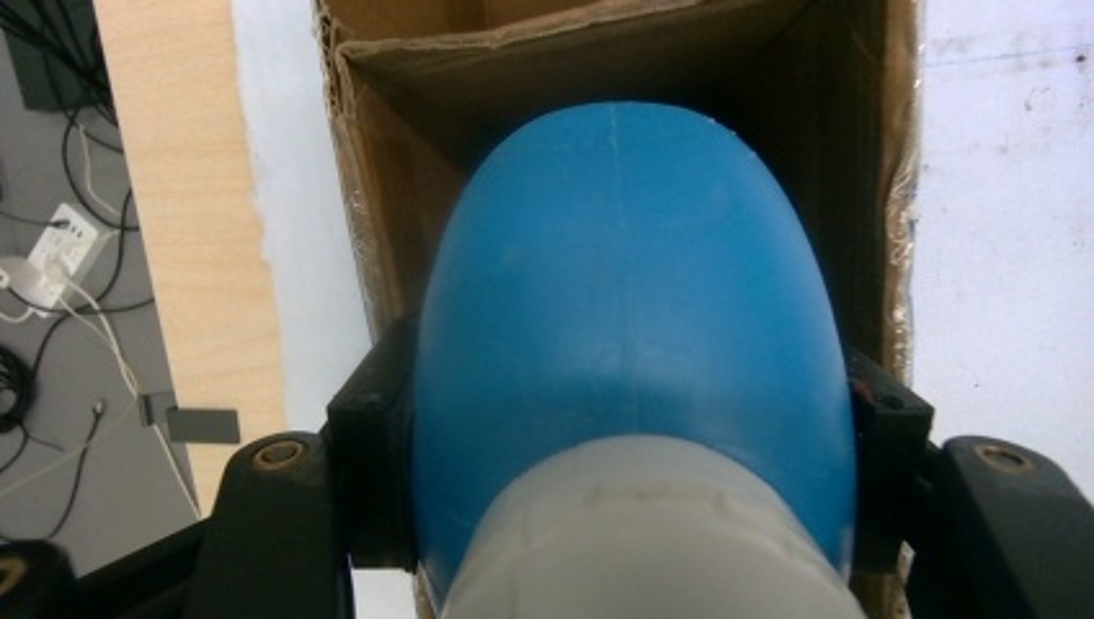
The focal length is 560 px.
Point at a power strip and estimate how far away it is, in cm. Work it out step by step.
Pixel: (70, 243)
Endpoints: (34, 246), (80, 274)
Span in the image = √((80 - 34)² + (274 - 246)²) = 54 px
Physical span ≈ 9.8 cm
Depth = focal length × physical span / span in the image = 560 × 9.8 / 54 = 101.6 cm
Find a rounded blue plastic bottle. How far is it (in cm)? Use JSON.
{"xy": [628, 313], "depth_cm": 7.2}
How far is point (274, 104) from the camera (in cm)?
27.5
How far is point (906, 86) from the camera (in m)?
0.092
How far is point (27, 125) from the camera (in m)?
0.993
